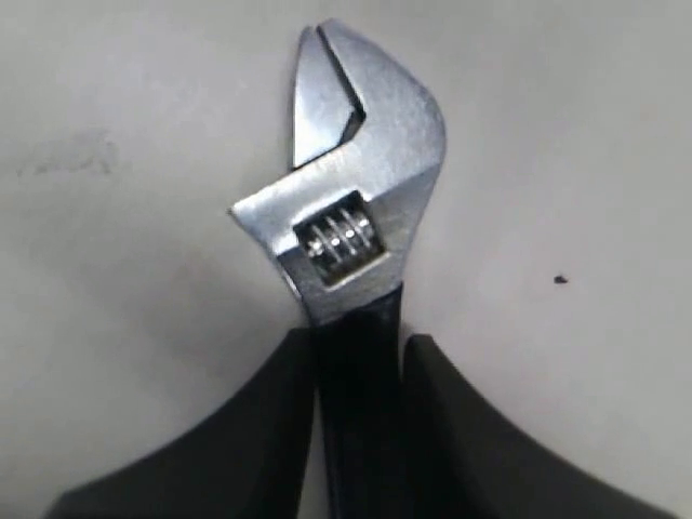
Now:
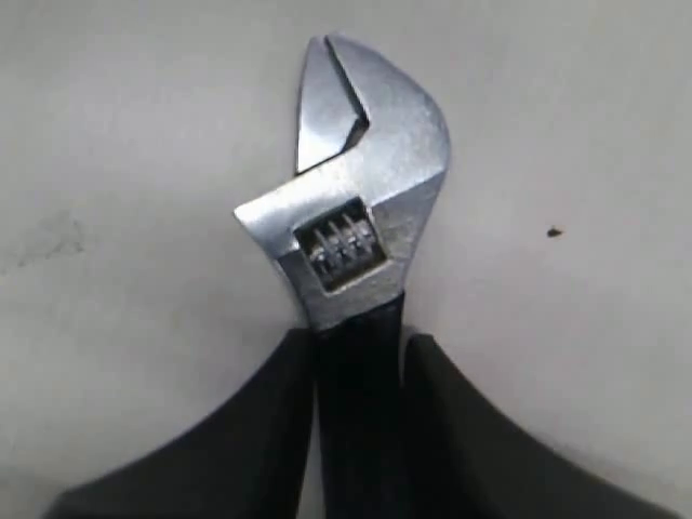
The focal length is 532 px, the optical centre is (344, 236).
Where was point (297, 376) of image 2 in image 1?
on the gripper
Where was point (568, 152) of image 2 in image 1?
[629, 199]
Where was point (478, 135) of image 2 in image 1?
[550, 156]
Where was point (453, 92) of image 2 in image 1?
[539, 105]
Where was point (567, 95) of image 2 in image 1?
[644, 141]
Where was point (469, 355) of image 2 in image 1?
[480, 376]
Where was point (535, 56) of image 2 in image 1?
[626, 93]
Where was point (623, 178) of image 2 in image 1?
[671, 239]
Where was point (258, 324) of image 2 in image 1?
[279, 290]
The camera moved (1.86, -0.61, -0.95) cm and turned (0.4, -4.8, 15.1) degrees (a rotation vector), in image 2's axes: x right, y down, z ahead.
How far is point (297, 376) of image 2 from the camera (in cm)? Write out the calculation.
Same point in image 1: it moves with the camera, so can't triangulate
Depth ≈ 9.4 cm
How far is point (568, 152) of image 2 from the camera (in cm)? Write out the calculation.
Same point in image 1: (629, 199)
Lens distortion: small
Corrected for the turn = (629, 199) rotated by (-0.4, 4.8, -15.1) degrees = (668, 118)
Disparity in x = 668 - 568 = 100 px
Pixels from centre = 668 - 344 = 324 px
Depth = (focal length * move right - pixels from centre * move ahead) / disparity = (532 * 1.86 - 324 * (-0.95)) / 100 = (989.52 - (-307.8)) / 100 = 1297.32 / 100 = 13.0 cm
